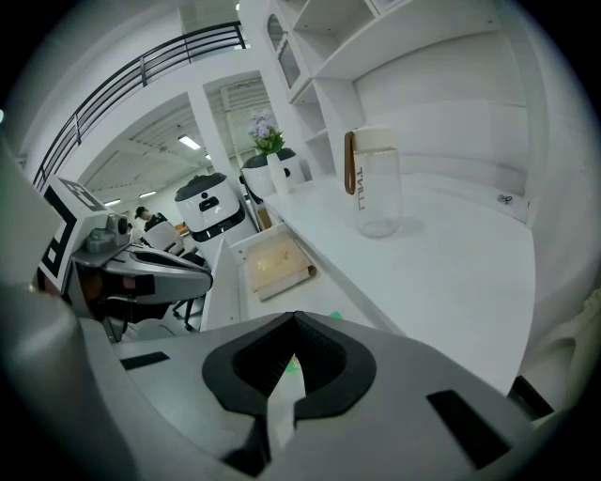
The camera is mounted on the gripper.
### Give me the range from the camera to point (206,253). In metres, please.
~1.144 m.

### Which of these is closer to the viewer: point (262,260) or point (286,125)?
Point (262,260).

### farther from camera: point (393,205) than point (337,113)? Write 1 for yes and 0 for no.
0

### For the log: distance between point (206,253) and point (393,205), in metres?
~1.384 m.

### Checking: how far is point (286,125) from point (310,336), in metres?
~1.807 m.

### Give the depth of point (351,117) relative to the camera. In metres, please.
~0.551 m.

